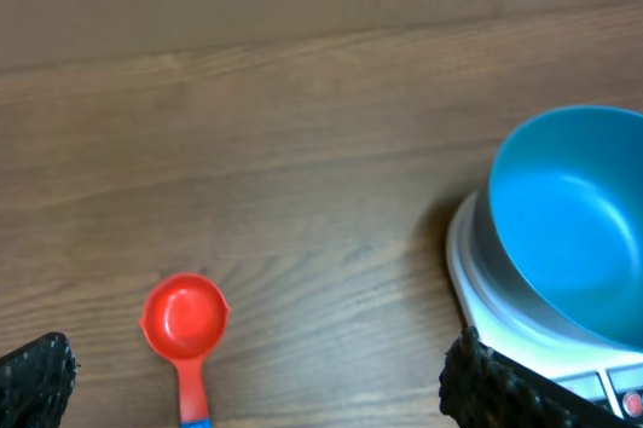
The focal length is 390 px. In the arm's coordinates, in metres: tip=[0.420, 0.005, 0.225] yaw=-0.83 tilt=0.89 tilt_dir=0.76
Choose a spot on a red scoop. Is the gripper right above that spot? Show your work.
Red scoop: pixel (185, 319)
Where the gripper would land: (269, 386)
Gap right in the image ≈ -0.067 m
Gap up in the image ≈ 0.048 m
Image right, in the arm's axes = (cos(yaw), sin(yaw)) = (cos(-0.83), sin(-0.83)) = (0.675, -0.738)
Image up, in the arm's axes = (-sin(yaw), cos(yaw)) = (0.738, 0.675)
Move = gap right × image right + gap up × image up = -0.067 × (0.675, -0.738) + 0.048 × (0.738, 0.675) = (-0.010, 0.082) m
New position = tip + move = (0.420, 0.005) + (-0.010, 0.082) = (0.410, 0.087) m
Distance to move = √((-0.010)² + 0.082²) = 0.083 m
Lined up (within 0.02 m)? 0.083 ≥ 0.02, so no
